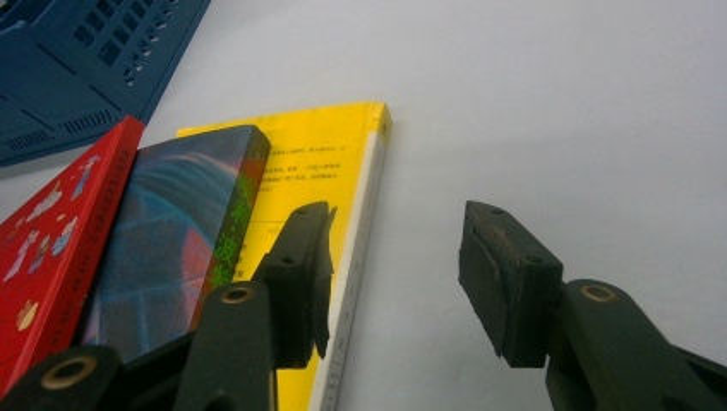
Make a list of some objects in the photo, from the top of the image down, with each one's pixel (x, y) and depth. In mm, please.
- blue plastic basket: [71, 71]; 258 mm
- yellow book: [335, 154]; 181 mm
- dark blue book: [186, 211]; 173 mm
- red book: [52, 247]; 181 mm

